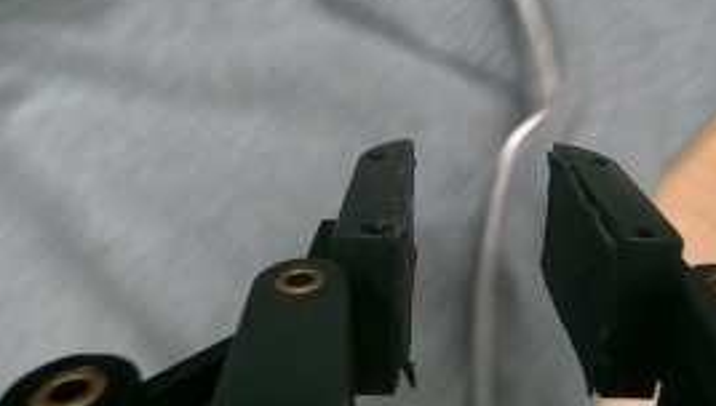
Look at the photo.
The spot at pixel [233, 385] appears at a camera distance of 6 cm.
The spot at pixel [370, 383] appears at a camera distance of 8 cm.
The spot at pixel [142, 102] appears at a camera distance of 17 cm.
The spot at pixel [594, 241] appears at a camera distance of 8 cm.
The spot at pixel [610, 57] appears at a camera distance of 18 cm.
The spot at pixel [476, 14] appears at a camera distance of 19 cm.
